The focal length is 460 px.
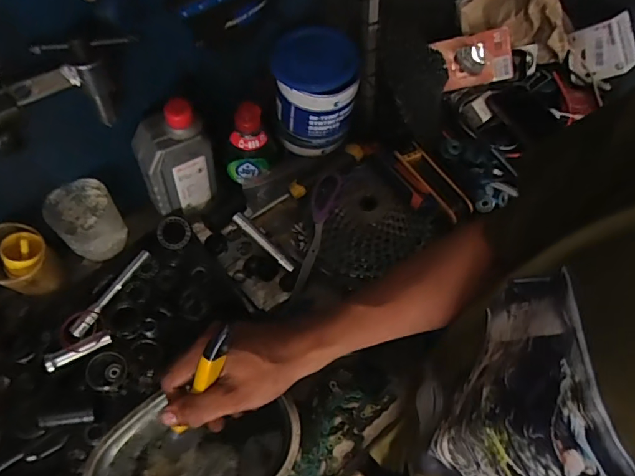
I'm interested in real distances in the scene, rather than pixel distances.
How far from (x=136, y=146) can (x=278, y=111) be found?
0.179m

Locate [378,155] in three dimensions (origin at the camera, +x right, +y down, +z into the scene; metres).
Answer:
(0.083, -0.112, 0.633)

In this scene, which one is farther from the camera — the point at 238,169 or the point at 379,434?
the point at 238,169

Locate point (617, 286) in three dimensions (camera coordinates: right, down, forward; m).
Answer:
(0.142, 0.023, 0.220)

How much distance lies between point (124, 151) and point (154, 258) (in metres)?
0.139

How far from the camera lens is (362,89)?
0.619 metres

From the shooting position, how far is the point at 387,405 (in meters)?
0.539

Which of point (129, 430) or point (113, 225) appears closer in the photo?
point (129, 430)

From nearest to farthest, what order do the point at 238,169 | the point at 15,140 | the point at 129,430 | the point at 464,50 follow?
the point at 15,140 → the point at 129,430 → the point at 238,169 → the point at 464,50

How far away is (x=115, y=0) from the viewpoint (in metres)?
0.340

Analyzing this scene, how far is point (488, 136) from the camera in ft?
2.222

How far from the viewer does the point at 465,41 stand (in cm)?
71.1

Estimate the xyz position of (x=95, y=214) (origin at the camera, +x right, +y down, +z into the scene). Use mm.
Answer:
(-282, -31, 588)

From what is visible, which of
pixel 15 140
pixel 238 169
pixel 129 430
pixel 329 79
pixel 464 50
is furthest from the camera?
pixel 464 50

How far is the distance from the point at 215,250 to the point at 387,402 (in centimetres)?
28.8

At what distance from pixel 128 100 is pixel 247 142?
0.140m

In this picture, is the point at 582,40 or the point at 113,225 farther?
the point at 582,40

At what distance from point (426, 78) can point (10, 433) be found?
2.053ft

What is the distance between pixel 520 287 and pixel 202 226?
44.4 centimetres

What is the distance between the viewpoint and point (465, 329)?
0.385 m

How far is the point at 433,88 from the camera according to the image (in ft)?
1.982

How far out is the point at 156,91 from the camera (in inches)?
20.12

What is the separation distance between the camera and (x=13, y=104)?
39.4cm
